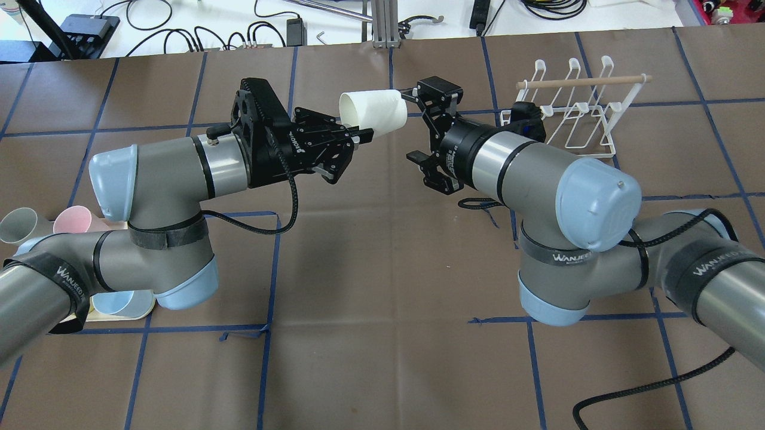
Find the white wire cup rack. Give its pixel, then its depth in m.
(599, 102), 0.923 m
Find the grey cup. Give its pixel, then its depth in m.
(20, 223), 0.859 m
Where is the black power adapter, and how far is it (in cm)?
(296, 31), 120.3 cm
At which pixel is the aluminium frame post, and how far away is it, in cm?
(385, 12), 97.3 cm
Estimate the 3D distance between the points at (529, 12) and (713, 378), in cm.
101.1
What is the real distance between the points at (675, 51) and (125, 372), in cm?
139.4
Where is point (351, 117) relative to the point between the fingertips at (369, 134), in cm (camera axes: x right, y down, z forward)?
-3.0, -3.4, 4.7
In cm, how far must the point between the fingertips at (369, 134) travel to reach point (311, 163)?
11.4
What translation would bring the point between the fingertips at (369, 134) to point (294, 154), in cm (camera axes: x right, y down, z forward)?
-9.0, 4.1, -7.7
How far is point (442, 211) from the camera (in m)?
0.87
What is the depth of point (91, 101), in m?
1.05
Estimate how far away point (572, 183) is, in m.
0.36
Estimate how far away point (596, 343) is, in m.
0.75
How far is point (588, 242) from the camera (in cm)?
36.3
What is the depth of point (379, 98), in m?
0.59
